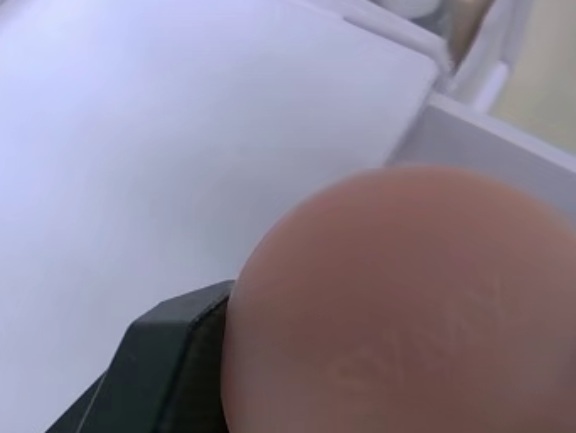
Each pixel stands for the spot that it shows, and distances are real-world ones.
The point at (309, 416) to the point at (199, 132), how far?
Estimated: 114 millimetres.

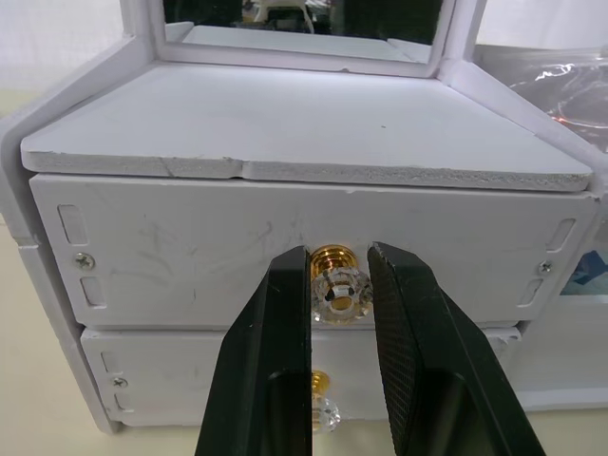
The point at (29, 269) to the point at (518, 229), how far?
Estimated: 136 millimetres.

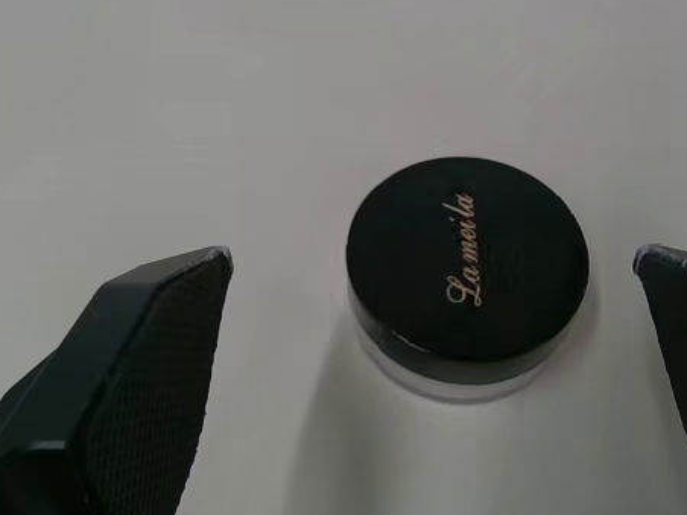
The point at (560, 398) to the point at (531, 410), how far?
Estimated: 7 millimetres.

